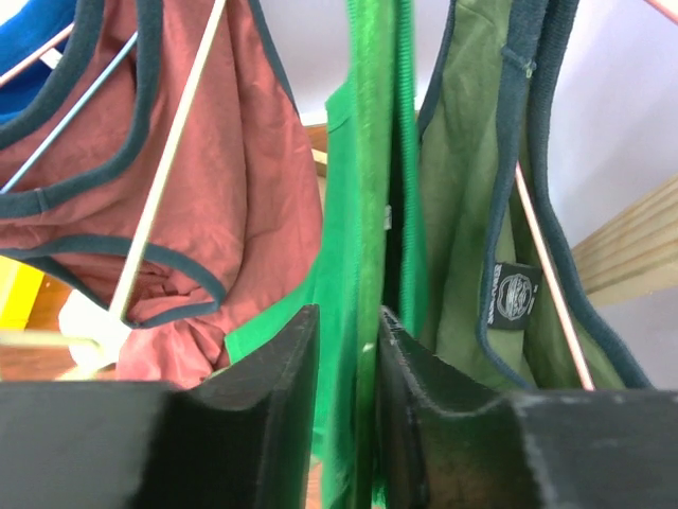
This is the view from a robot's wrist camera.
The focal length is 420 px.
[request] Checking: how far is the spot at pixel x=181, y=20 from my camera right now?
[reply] 0.271 m or so.
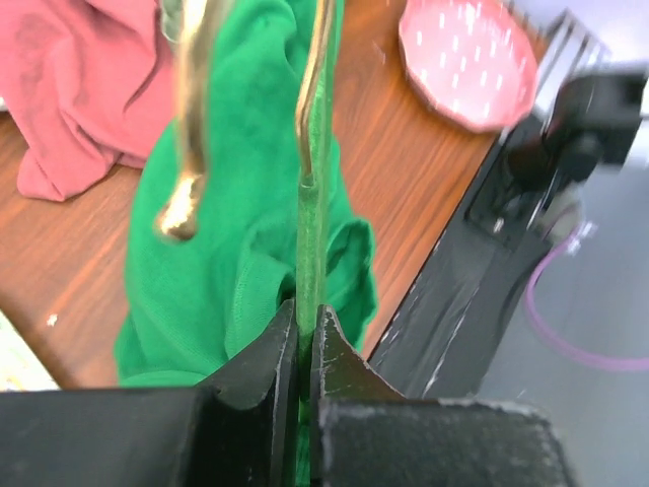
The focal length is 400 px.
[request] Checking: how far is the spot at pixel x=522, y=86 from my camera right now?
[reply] 0.504 m or so.
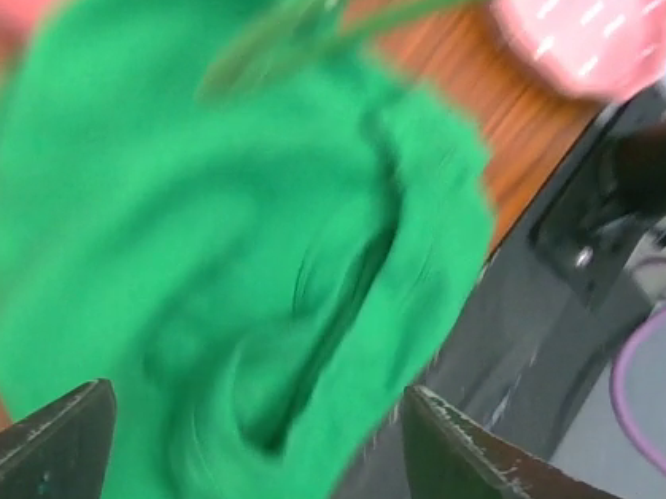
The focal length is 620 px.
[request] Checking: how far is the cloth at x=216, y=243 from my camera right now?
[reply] 0.278 m or so.
